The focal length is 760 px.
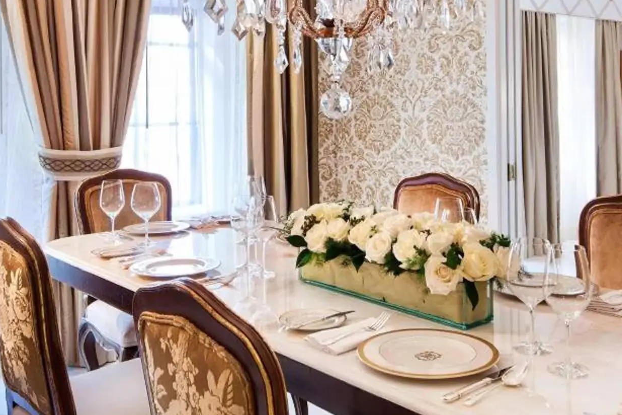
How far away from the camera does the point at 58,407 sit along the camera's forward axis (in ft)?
6.26

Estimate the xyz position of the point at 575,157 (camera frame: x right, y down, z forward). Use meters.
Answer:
(2.25, -0.44, 6.36)

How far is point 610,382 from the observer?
1.49m

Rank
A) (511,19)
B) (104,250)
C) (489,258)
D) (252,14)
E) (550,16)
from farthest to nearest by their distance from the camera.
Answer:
(550,16)
(511,19)
(104,250)
(252,14)
(489,258)

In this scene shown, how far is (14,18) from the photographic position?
3411mm

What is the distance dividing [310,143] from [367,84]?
0.52 metres

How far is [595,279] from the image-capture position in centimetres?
242

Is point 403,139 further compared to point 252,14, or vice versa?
point 403,139

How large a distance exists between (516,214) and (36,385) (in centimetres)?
246

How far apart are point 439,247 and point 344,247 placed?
346 mm

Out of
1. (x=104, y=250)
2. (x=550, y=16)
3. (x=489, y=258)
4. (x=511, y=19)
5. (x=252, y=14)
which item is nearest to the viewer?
(x=489, y=258)

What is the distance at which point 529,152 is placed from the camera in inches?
219

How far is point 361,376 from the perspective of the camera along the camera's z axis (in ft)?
5.00

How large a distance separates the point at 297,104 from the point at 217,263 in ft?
7.22

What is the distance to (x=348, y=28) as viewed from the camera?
84.3 inches

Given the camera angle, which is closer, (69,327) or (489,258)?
(489,258)

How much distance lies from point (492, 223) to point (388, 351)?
220 centimetres

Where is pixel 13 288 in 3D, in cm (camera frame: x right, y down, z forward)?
(-73, 19, 191)

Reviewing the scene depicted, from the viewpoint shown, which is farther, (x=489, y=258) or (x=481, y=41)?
(x=481, y=41)

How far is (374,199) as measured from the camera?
4.40m

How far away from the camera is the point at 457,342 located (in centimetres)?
166

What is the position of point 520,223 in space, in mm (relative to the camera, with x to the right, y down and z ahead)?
(997, 67, 3598)

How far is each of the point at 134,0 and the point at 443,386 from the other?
2.91 m
